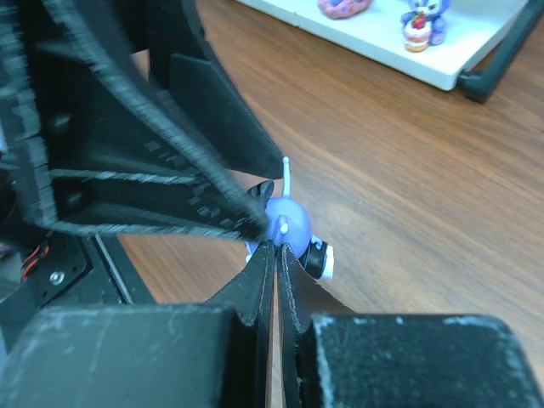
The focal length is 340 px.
Measured from the camera, point (246, 57) is 466 mm away.
The range from the camera to point (19, 46) is 88 mm.
The depth gap between point (312, 288) and the farther point (392, 60) is 276 mm.
Looking at point (439, 142) and point (106, 19), the camera sits closer to point (106, 19).
Judging by eye, point (350, 187) is 329 mm from the camera.
Straight-line distance, point (392, 60) to point (312, 288): 353 mm.
